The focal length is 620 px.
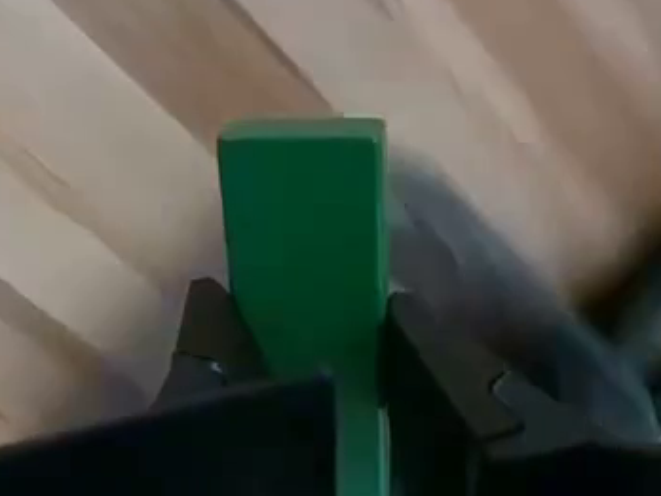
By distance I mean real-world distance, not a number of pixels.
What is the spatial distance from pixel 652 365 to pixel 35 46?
0.26m

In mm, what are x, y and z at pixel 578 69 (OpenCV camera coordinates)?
(94, -68, 230)

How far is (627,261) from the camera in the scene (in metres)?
0.26

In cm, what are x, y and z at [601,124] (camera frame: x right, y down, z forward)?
(10.6, -4.8, 24.0)

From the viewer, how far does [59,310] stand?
23.5cm

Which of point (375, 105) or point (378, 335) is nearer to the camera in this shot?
point (378, 335)

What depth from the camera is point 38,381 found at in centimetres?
24.4

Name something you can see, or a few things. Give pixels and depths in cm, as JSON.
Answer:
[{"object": "green block", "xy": [304, 251], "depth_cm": 9.1}]

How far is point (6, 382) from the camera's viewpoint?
9.54 inches

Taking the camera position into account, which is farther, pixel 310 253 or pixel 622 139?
pixel 622 139

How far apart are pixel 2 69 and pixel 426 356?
187mm

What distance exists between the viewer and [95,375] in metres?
0.25

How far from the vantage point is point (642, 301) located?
250mm

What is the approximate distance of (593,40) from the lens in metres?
0.23

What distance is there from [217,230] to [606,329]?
16.3cm

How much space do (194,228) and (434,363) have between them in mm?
166

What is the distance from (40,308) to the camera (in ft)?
0.77

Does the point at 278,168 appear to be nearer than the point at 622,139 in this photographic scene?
Yes
